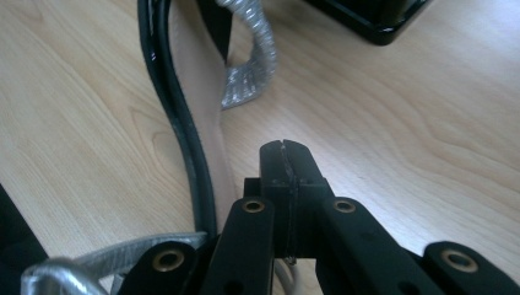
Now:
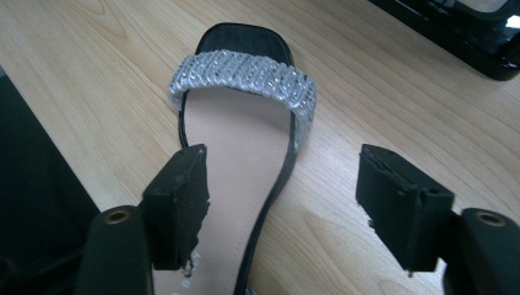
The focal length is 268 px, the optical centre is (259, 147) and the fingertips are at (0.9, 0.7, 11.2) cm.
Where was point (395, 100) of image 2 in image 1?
[287, 66]
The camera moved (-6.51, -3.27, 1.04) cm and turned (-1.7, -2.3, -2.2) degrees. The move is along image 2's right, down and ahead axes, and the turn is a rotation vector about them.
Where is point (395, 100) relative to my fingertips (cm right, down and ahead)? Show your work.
Same point in image 1: (287, 66)
Lens distortion: small
With the camera's turn undone = (287, 66) rotated by (1.7, 2.3, 2.2) degrees = (302, 58)
Shift in x = 302 − 395 = -93 px
Pixels from centre = 302 − 259 = 43 px
Depth = (focal length × move right − pixels from centre × move ahead) ÷ shift = (268 × (-6.51) − 43 × 1.04) ÷ (-93) = (-1744.68 − 44.72) ÷ (-93) = -1789.4 ÷ (-93) = 19.2 cm
Right of the camera = (x − centre x) × depth ÷ focal length = (395 − 259) × 19.2 ÷ 268 = 9.7 cm
Down from the camera = (y − centre y) × depth ÷ focal length = (100 − 147) × 19.2 ÷ 268 = -3.4 cm
From the fingertips = (right, down, depth) − fingertips = (9.7, -3.4, 19.2) − (0.9, 0.7, 11.2) = (8.8, -4.1, 8.0) cm
Would closing now pinch that exact spot? no
